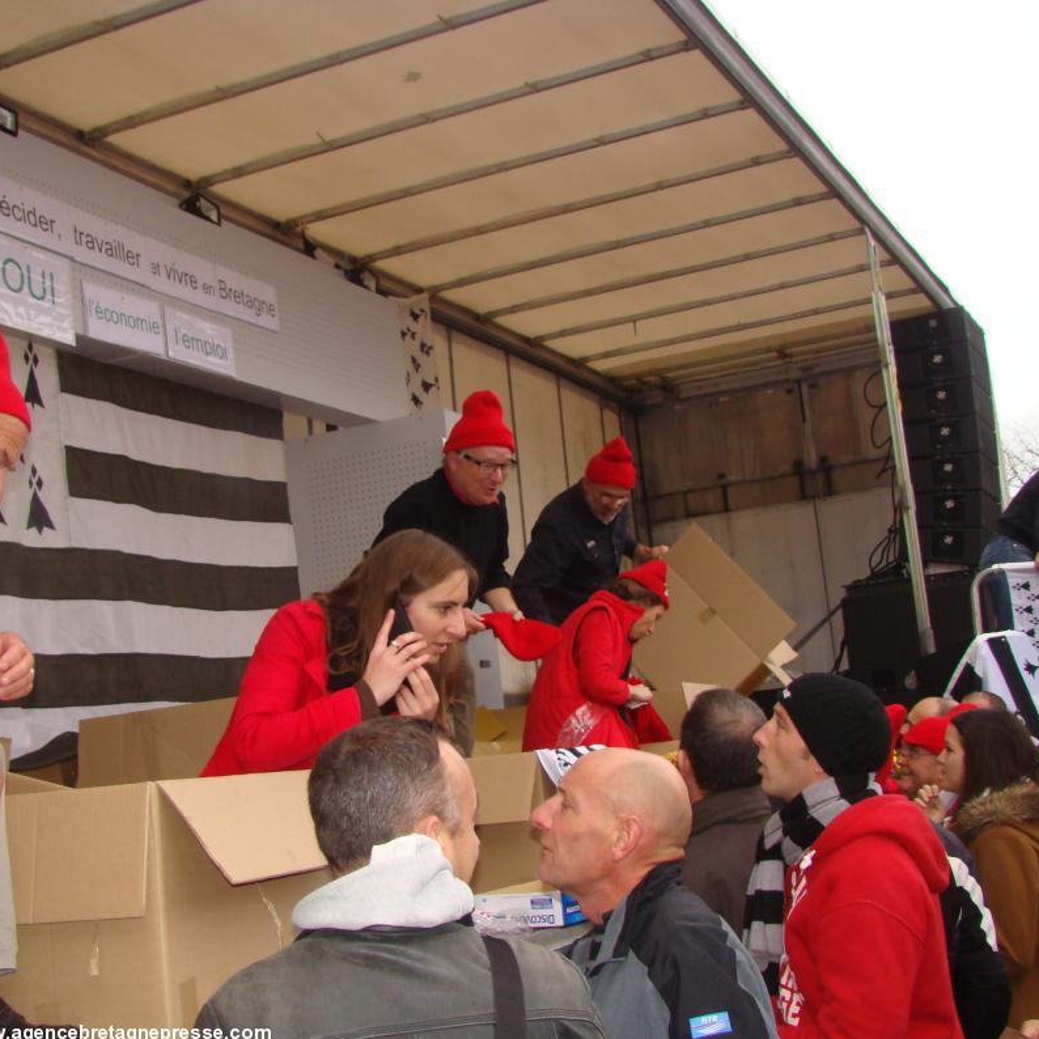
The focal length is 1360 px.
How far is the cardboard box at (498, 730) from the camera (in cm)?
634.0
